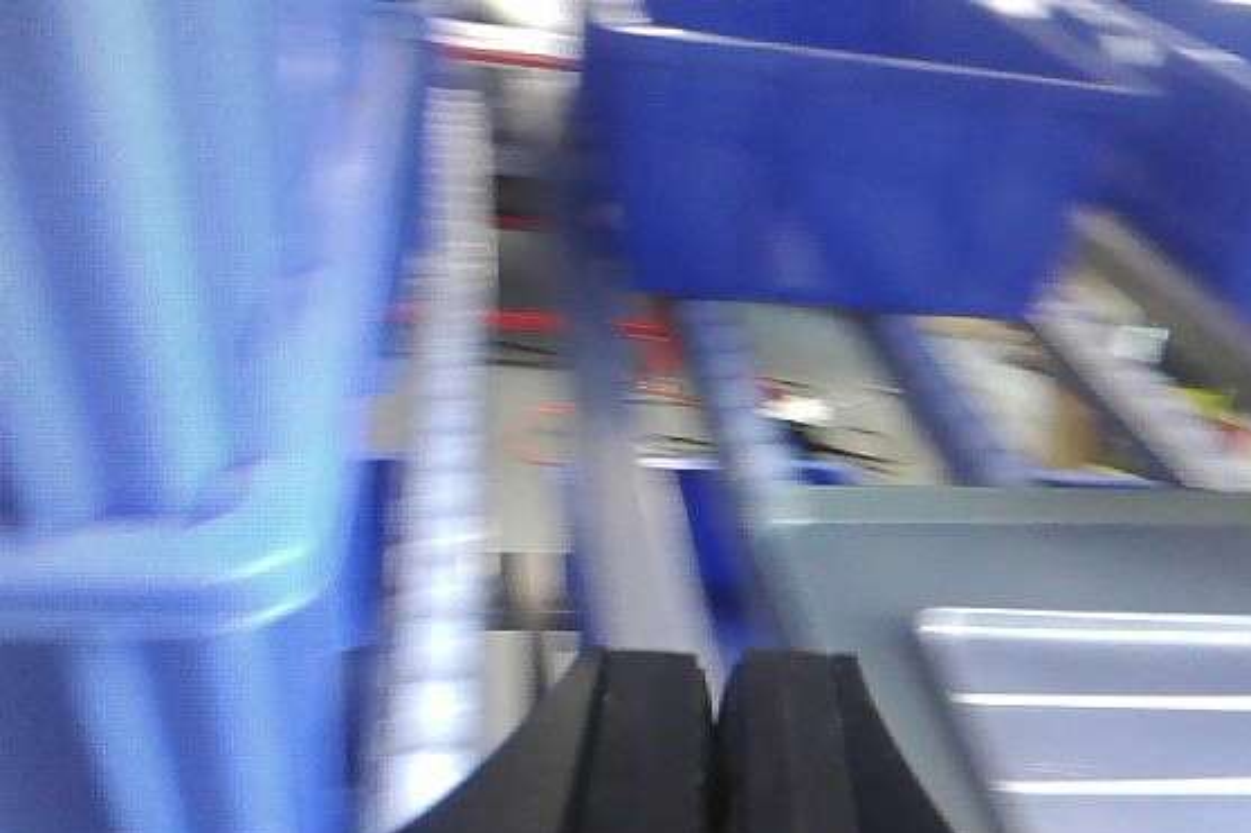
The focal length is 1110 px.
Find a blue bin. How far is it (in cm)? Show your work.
Pixel: (877, 156)
Endpoints: (597, 140), (1095, 163)
Size in pixels = sqrt((1095 - 597)^2 + (163 - 140)^2) = 499 px
Real size ≈ 33.0 cm
Distance = focal length * real size / size in pixels = 1110 * 33.0 / 499 = 73.4 cm
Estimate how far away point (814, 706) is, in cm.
10.2
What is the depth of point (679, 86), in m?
0.66
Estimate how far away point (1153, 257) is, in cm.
89.8
